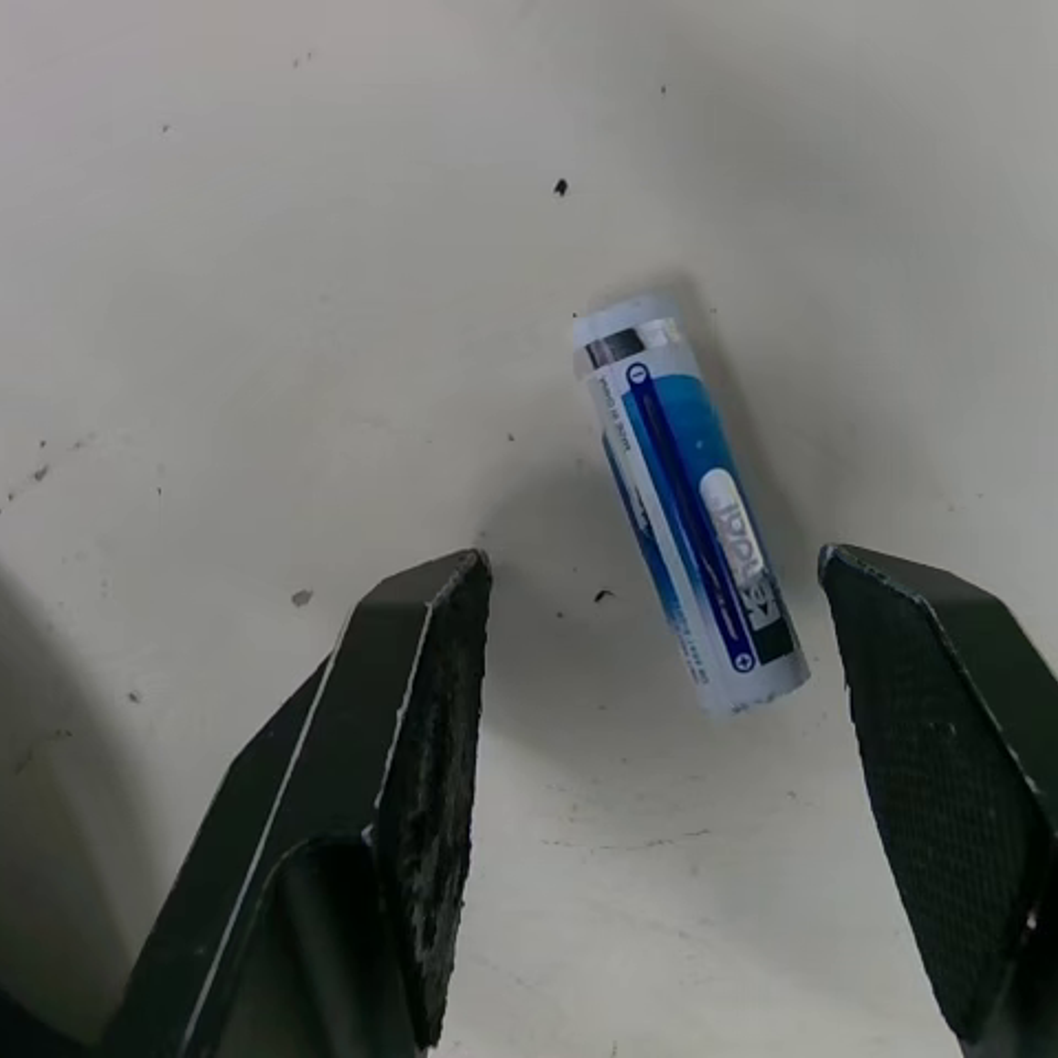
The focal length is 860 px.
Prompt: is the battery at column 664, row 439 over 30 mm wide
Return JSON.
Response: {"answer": false}

